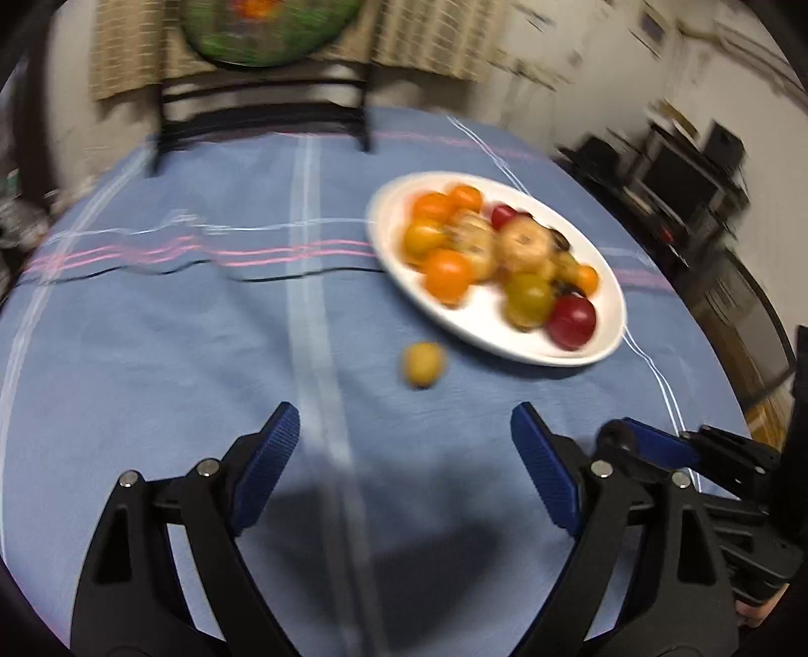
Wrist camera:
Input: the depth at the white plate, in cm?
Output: Approx. 25.6 cm
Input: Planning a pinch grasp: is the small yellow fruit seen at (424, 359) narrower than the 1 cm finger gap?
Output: No
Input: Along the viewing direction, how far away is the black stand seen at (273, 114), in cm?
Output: Approx. 38.1 cm
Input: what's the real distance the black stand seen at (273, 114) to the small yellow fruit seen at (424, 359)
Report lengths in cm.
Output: Approx. 45.7 cm
